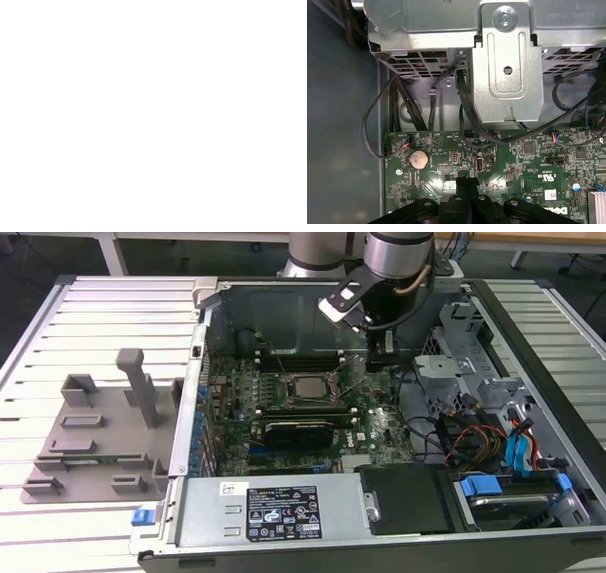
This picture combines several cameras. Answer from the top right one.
1. How far is the point at (418,152) from me, looking through this camera, in mm? Return JSON.
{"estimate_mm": 203}
2. Give the depth of the coin battery at (419,159) relative to the camera. Give it in mm. Return JSON.
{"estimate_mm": 202}
3. Who's farther from the camera here, the point at (604,89) or the point at (586,158)? Return JSON.
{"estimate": "point at (586,158)"}
4. How far does the point at (373,146) lie from the point of view of this shot, in mm? Return JSON.
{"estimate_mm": 188}
5. Tell me how far it is between the point at (418,152) and the coin battery at (419,159). Give it in mm. Return JSON.
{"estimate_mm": 8}
6. Distance between the point at (373,146) and the point at (330,174) please
Give it in mm. Return JSON.
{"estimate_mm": 65}
